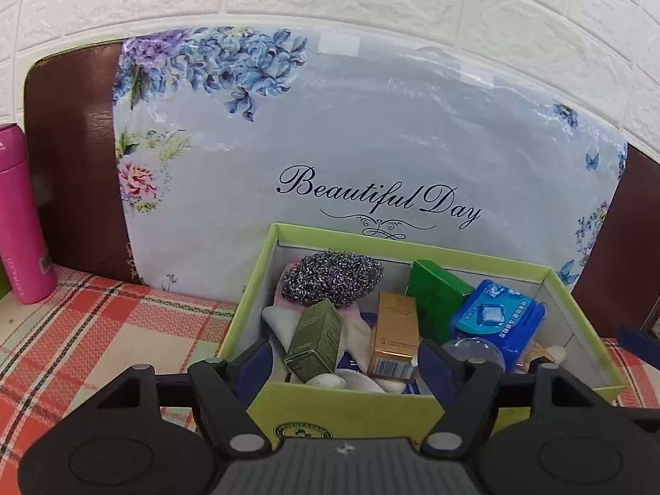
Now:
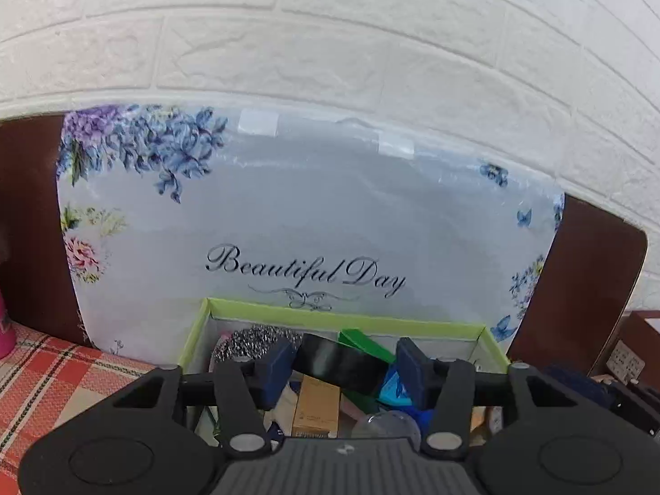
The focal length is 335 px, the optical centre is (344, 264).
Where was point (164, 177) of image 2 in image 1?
[237, 95]
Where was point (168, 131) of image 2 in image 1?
[242, 49]
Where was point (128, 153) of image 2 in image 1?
[196, 73]
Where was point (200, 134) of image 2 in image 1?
[277, 52]
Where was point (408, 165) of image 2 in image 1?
[487, 96]
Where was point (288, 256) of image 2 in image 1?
[365, 181]
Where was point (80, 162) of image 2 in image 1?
[141, 86]
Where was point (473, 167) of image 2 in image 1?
[546, 105]
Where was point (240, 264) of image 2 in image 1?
[314, 186]
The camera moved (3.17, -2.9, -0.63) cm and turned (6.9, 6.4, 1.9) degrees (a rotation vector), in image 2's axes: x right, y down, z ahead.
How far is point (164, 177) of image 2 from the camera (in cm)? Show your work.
Same point in image 1: (237, 95)
Lens distortion: too large to triangulate
Depth ≈ 23.1 cm
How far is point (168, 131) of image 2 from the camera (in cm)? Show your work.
Same point in image 1: (242, 49)
Lens distortion: too large to triangulate
Depth ≈ 21.8 cm
